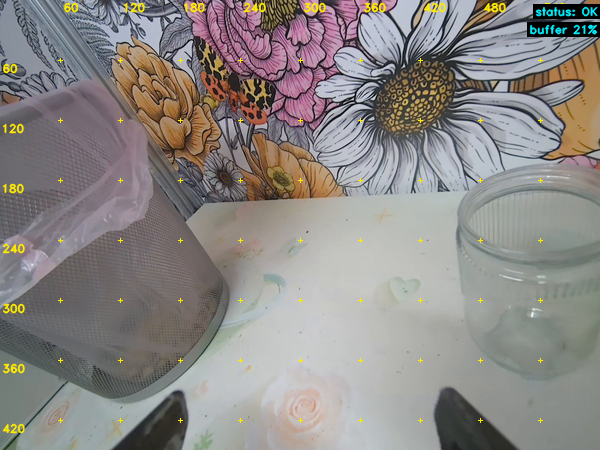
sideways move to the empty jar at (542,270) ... Right: 4.4 inches.
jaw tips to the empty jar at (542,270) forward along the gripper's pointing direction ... 2.2 inches.
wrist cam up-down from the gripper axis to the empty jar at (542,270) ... Up: 0.6 inches.
